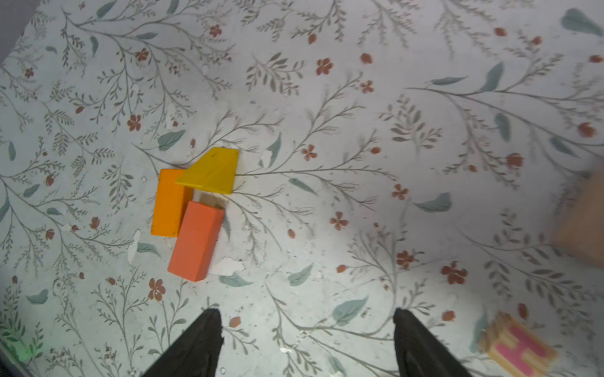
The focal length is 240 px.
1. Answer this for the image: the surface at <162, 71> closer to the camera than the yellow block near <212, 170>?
No
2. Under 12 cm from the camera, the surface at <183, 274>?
No
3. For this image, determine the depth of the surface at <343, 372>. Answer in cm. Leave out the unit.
18.2
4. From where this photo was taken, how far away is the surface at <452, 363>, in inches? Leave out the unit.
2.6
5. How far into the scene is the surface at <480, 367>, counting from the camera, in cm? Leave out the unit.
16.5
